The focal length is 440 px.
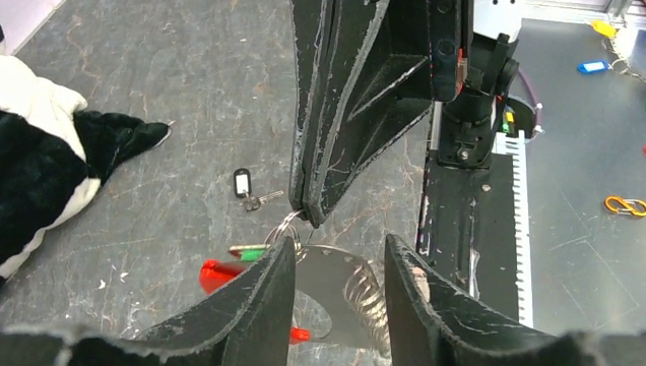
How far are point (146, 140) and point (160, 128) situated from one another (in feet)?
0.089

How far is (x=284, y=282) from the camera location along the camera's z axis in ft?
0.389

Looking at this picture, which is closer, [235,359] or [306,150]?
[235,359]

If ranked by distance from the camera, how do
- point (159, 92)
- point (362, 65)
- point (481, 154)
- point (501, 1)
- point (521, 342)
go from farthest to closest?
point (159, 92)
point (481, 154)
point (501, 1)
point (362, 65)
point (521, 342)

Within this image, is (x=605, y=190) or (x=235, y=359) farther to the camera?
(x=605, y=190)

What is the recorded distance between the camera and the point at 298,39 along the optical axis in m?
0.155

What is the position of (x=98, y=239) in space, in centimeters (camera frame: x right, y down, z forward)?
(-27.4, 6.9, 54.6)

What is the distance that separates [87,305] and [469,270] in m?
0.431

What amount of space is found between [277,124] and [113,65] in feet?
1.035

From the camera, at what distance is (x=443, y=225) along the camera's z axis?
0.529 metres

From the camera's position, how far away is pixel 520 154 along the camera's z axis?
1.914ft

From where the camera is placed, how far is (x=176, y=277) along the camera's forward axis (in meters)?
0.512

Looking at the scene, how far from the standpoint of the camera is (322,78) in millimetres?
152

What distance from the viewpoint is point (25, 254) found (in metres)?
0.501

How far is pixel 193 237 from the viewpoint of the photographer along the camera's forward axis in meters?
0.541

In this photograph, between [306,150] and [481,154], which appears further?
[481,154]

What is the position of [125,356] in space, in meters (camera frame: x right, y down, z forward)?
(-0.018, 0.016, 0.040)

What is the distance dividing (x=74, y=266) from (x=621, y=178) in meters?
0.689

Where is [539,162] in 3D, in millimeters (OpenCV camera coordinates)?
(291, -28, 574)

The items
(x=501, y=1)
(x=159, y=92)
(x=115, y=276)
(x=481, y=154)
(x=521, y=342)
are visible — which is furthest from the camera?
(x=159, y=92)

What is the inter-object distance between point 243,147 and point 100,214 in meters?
0.200

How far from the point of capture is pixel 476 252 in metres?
0.502

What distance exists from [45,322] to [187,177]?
228 mm
